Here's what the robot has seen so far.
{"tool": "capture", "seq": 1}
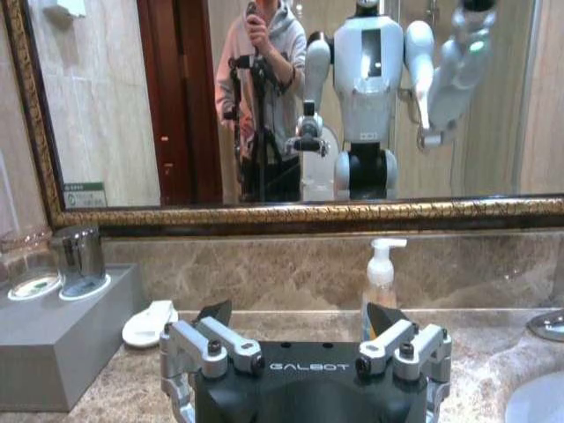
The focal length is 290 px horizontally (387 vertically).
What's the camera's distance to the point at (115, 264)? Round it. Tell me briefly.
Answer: I'd say 18 inches.
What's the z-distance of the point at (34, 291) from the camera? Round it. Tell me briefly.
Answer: The depth is 16 inches.
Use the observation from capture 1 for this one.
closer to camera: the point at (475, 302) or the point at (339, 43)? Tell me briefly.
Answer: That would be the point at (475, 302).
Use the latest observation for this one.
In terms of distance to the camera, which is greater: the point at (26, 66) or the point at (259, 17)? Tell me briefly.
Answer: That would be the point at (259, 17).
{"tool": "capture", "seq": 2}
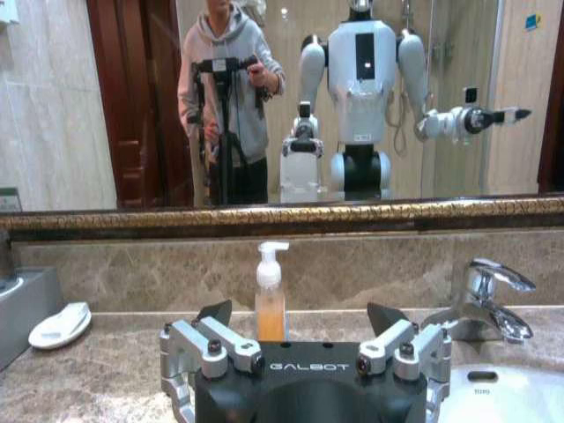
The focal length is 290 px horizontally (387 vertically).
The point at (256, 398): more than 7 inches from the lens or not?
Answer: Nope.
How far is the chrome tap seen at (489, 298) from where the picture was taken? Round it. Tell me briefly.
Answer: About 13 inches.
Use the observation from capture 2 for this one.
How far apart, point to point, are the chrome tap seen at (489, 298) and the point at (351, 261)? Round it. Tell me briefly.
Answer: I'd say 7 inches.
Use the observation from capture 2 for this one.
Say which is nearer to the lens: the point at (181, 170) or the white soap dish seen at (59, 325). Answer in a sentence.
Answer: The white soap dish seen at (59, 325) is closer to the camera.
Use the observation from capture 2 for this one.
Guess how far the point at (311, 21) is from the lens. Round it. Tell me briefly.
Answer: 80 inches.
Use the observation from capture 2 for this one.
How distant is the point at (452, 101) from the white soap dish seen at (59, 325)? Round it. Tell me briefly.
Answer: Best guess: 85 inches.
